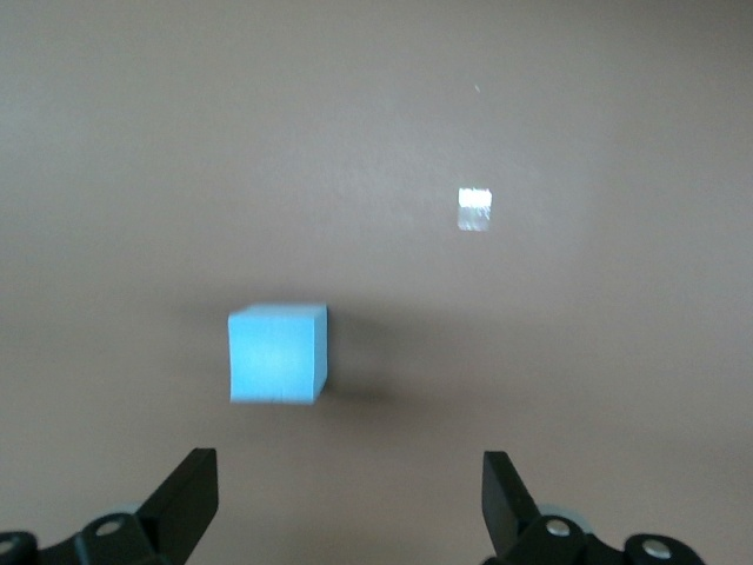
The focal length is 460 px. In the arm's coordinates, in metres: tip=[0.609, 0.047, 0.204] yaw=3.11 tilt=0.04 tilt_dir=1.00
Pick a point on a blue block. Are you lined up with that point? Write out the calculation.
Blue block: at (278, 340)
Where the gripper would land: (373, 331)
Offset right in the picture: about -0.064 m
Offset up in the picture: about 0.007 m
Picture right, in the arm's axes = (cos(yaw), sin(yaw)) = (cos(3.11), sin(3.11)) = (-1.000, 0.032)
Picture up, in the arm's axes = (-sin(yaw), cos(yaw)) = (-0.032, -1.000)
Move = offset right * picture right + offset up * picture up = -0.064 * (-1.000, 0.032) + 0.007 * (-0.032, -1.000) = (0.064, -0.009) m
Target = tip + move = (0.609, 0.047) + (0.064, -0.009) = (0.673, 0.038) m
Distance to move = sqrt(0.064^2 + (-0.009)^2) = 0.065 m
Lined up (within 0.02 m)? 0.065 >= 0.02, so no
